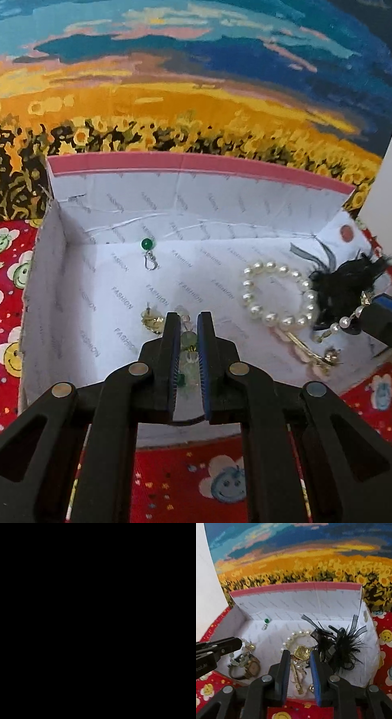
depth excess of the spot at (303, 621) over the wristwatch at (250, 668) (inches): 3.1
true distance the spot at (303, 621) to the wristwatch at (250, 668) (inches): 5.6
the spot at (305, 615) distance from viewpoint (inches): 10.5
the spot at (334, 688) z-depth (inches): 2.8
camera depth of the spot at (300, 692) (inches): 6.3
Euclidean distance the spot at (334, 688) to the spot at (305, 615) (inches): 8.0
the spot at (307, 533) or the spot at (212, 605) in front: spot at (307, 533)
